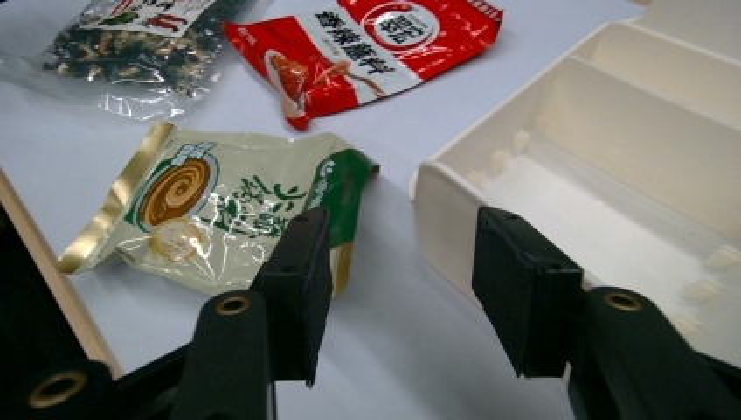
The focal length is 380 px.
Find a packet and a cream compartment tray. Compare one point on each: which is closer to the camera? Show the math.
Packet: pixel (341, 56), depth ≈ 32.7 cm
Cream compartment tray: pixel (603, 153), depth ≈ 23.8 cm
Compare the depths: 23.8 < 32.7
Answer: cream compartment tray
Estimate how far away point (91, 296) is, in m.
0.219
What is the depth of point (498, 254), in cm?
8.5
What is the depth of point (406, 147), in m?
0.272
